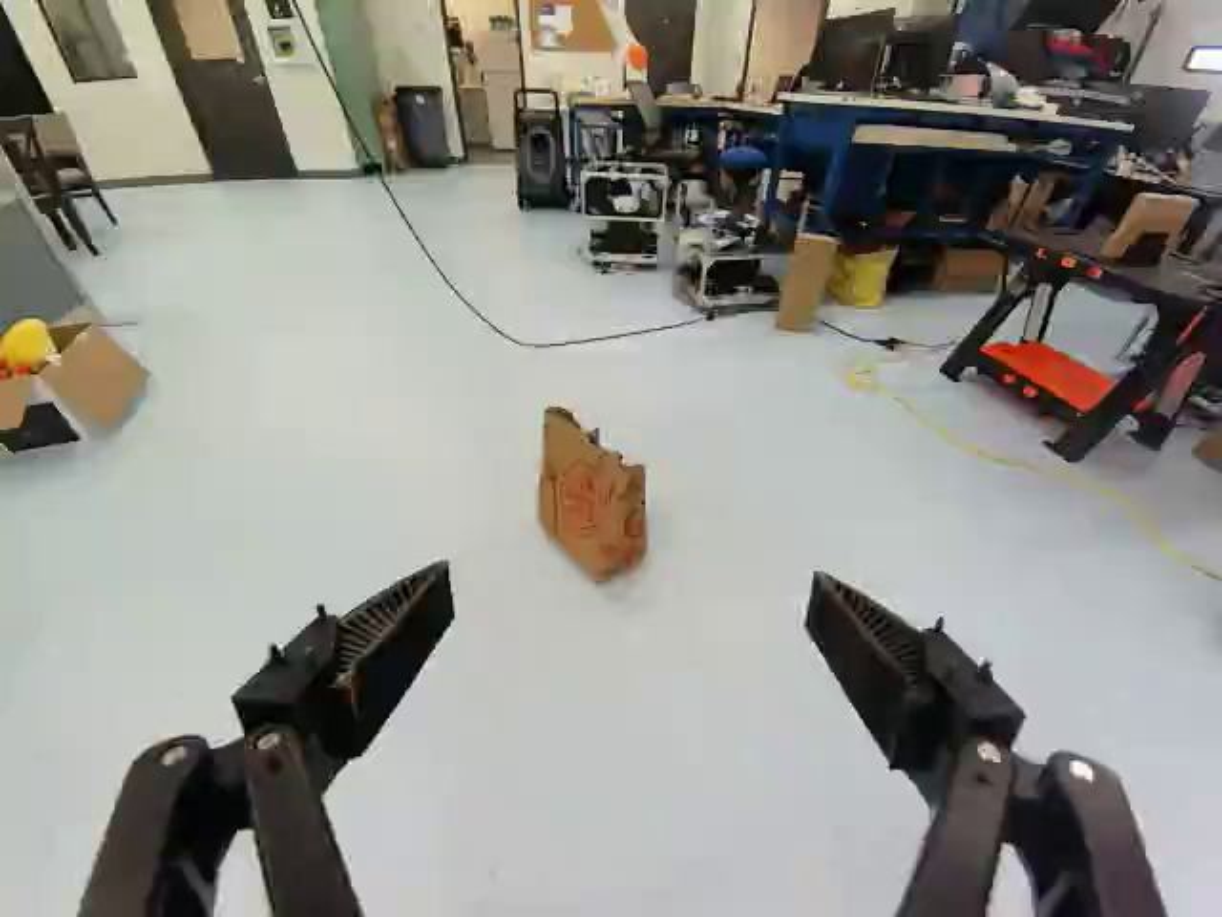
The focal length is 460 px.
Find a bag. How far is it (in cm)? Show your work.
Position in the image: (594, 499)
Opposite edges: (592, 432), (592, 579)
Size in pixels = 579 - 432 = 147 px
Physical size ≈ 37.7 cm
Depth = focal length · physical size / size in pixels = 460 · 37.7 / 147 = 118.0 cm
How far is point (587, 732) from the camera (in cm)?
90.7
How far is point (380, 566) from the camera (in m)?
1.21
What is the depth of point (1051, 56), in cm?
356.6
